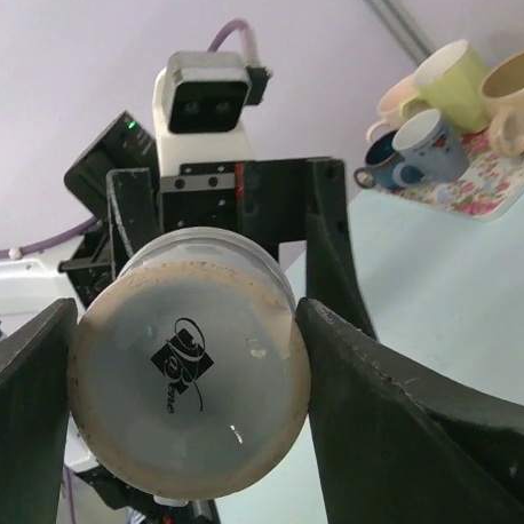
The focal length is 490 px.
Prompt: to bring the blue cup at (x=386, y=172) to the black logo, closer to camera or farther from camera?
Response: closer

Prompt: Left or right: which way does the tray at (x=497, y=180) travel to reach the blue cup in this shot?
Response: left

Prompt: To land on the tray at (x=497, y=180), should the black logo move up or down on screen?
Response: up

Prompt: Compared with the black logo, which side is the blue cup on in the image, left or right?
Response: right

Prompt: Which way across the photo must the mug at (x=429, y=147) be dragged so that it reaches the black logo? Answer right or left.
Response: left

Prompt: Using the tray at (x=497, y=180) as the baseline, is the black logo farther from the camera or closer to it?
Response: closer

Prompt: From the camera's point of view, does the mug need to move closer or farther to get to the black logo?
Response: closer

